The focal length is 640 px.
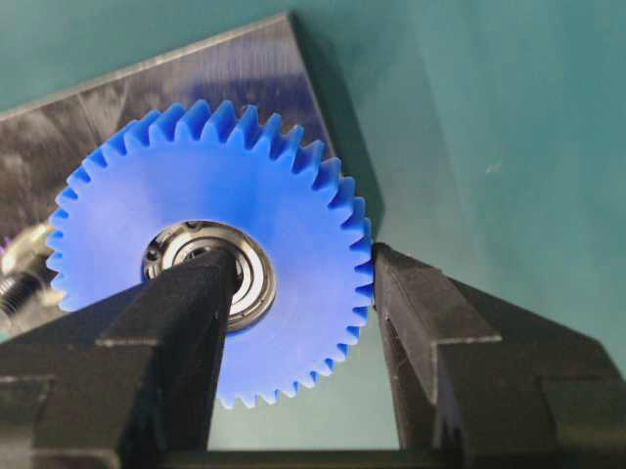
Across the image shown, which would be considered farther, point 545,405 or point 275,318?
point 275,318

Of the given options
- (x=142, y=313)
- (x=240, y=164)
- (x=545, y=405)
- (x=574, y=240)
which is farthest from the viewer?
(x=574, y=240)

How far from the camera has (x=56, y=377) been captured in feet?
0.266

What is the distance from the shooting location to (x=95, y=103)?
22.9cm

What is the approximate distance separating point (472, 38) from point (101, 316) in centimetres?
17.3

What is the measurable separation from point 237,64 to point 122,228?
0.090m

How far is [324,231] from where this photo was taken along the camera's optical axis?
15.0 centimetres

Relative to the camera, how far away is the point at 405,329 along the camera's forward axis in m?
0.118

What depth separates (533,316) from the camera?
0.100 meters

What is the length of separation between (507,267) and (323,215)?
0.455ft

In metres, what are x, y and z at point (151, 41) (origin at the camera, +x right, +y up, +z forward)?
(-0.056, 0.072, 0.227)

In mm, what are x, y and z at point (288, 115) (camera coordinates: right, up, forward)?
(-7, 45, 224)

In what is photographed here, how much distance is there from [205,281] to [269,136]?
0.130 feet

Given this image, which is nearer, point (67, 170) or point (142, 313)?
point (142, 313)

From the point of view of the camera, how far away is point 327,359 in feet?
0.551

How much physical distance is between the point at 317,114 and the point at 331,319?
0.088 m

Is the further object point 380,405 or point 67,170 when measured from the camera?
point 380,405

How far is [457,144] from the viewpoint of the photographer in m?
0.240

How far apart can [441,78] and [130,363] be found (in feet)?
0.581

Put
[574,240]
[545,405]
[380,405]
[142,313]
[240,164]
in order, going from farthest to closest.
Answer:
[380,405] > [574,240] > [240,164] > [142,313] > [545,405]

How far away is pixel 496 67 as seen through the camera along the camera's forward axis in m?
0.226

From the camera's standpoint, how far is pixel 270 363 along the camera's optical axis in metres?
0.168

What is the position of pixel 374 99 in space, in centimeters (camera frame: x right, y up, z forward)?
(2.4, 5.3, 23.4)
